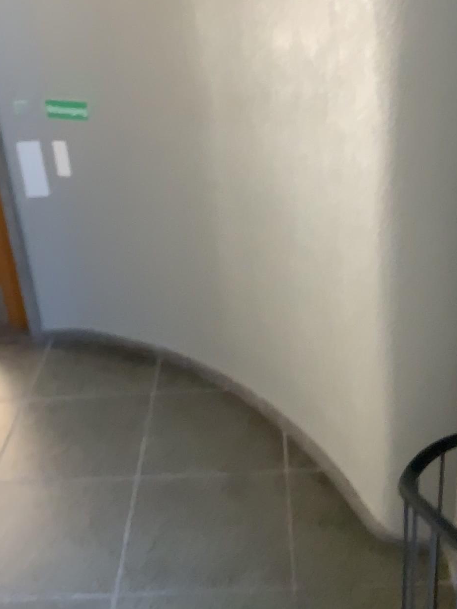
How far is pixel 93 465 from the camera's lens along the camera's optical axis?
3977 mm

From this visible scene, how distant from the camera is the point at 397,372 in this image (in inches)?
119

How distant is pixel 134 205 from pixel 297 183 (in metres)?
1.31

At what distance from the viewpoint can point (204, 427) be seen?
13.7 ft

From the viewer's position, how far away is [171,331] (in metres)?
4.67

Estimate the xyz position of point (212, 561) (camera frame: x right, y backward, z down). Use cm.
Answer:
(-7, -340, 107)

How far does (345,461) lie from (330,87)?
171cm

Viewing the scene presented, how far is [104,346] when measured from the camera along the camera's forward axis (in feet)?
16.2

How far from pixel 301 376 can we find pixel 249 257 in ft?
2.06

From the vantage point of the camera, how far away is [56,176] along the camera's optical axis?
4.55m

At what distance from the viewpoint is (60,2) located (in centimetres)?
397

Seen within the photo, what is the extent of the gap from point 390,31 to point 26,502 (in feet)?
8.72

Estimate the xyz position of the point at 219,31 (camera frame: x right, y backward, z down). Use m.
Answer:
(-0.04, -3.42, -1.20)

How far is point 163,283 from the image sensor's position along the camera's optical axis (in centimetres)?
451

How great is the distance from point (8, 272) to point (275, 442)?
2.05 m

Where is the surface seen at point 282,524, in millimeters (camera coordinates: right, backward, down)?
(237, -3544, 961)

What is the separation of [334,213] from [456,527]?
1279 mm

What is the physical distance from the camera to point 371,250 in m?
2.94
